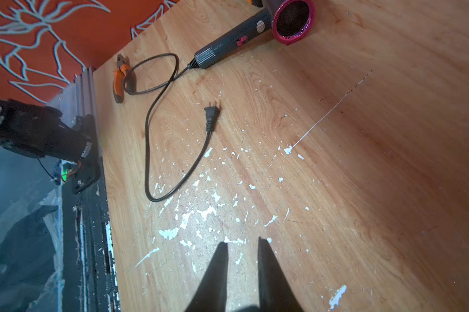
Distance from the claw tips to the dark hair dryer at pixel (287, 14) is estimated at 35.7 cm.
To be level with the plug at pixel (212, 112), the gripper must still advance 26.3 cm.
The off-center distance of the plug at pixel (212, 112) from the gripper centerline is 6.0 cm left.
